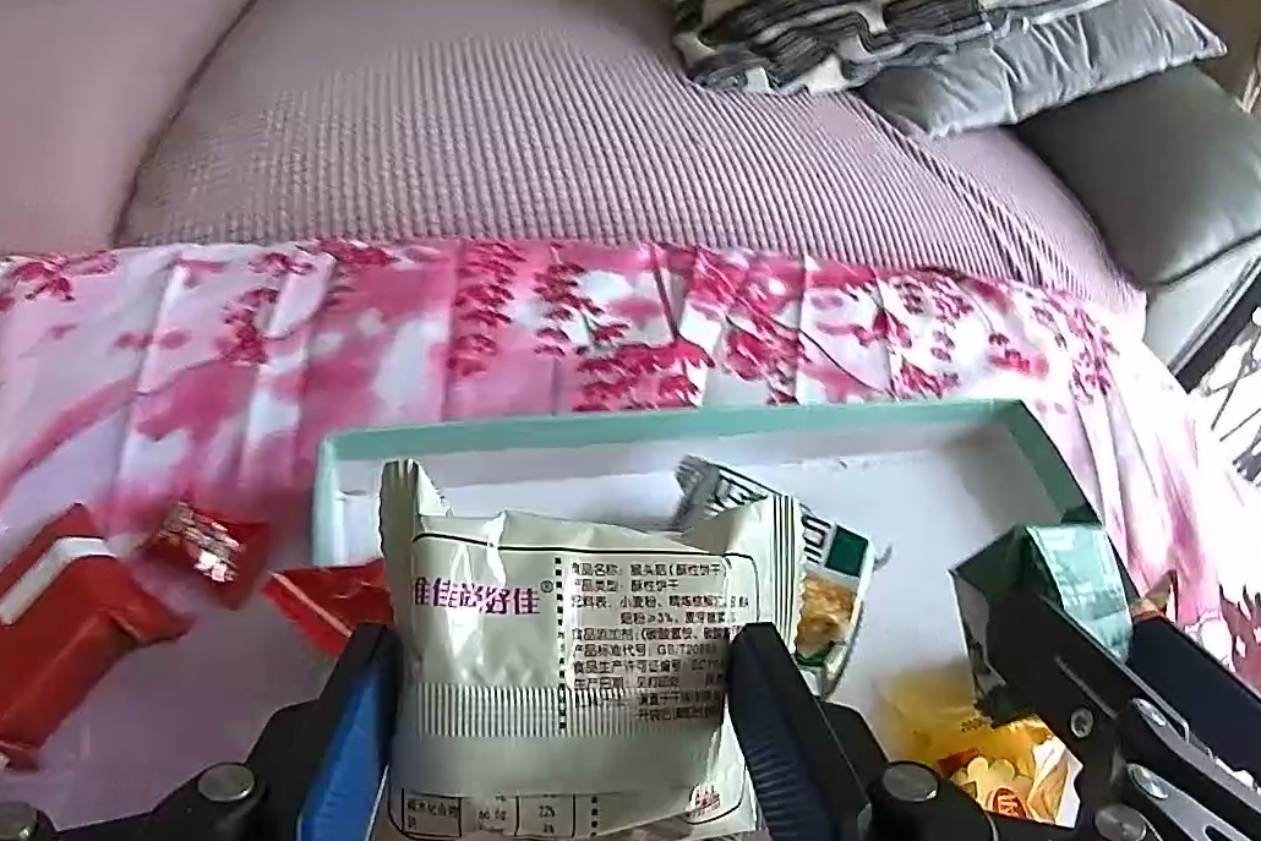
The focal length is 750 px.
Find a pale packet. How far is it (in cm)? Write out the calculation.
Pixel: (565, 653)
Edges: (570, 793), (592, 522)
Apparent size = sqrt((592 - 570)^2 + (793 - 522)^2) = 272 px
Real size: about 4.2 cm
Depth = focal length * real size / apparent size = 750 * 4.2 / 272 = 11.6 cm
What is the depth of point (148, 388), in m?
0.254
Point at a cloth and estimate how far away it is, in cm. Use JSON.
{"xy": [116, 382], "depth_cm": 25.4}
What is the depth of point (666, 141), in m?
0.419
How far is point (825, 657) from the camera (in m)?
0.201
